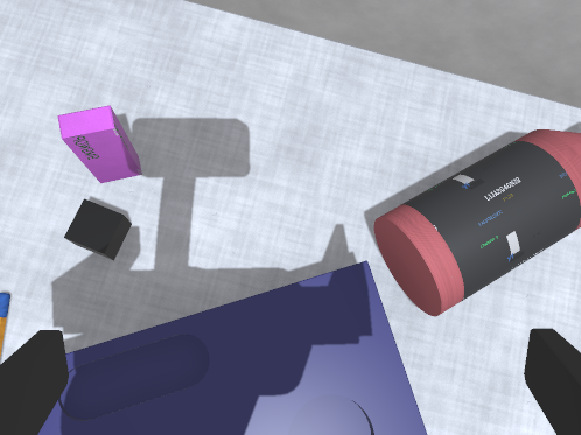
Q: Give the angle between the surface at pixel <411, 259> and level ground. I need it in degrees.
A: 90
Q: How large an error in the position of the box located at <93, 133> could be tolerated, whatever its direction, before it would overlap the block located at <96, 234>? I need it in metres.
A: 0.016
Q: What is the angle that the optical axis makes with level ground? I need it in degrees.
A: 76
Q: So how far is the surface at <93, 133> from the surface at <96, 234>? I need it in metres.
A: 0.067
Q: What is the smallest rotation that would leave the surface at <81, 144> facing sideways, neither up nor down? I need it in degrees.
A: 0
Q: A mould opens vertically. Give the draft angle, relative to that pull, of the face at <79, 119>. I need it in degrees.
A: 89
